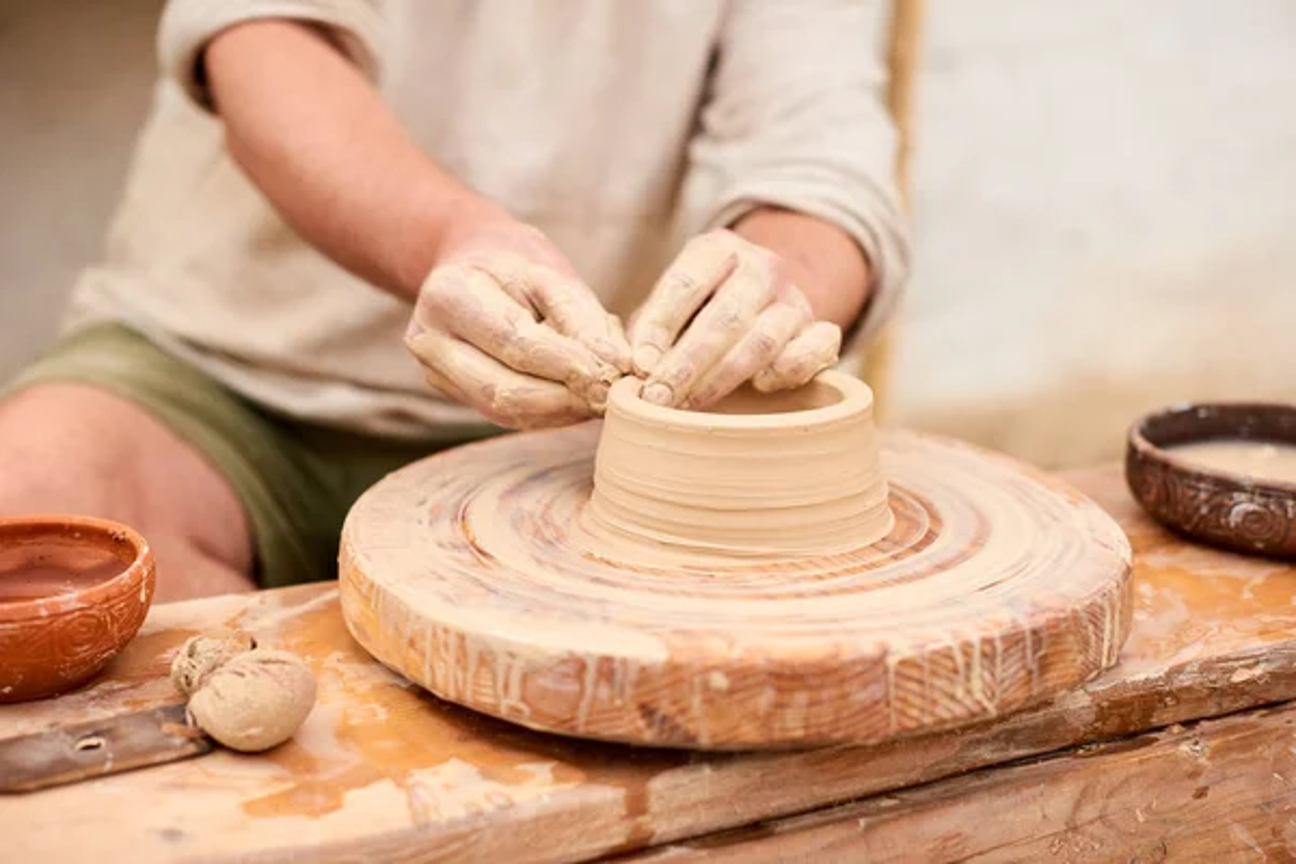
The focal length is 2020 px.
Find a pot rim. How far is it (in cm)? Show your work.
Position in the image: (746, 422)
Edges: (608, 413), (871, 405)
Size in the image = √((871 − 608)² + (413 − 405)²) = 263 px
Real size ≈ 12.5 cm
Depth = focal length × real size ÷ size in the image = 2020 × 12.5 ÷ 263 = 96.0 cm
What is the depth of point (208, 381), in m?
1.343
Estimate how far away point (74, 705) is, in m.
0.906
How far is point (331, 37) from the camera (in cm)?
125.9
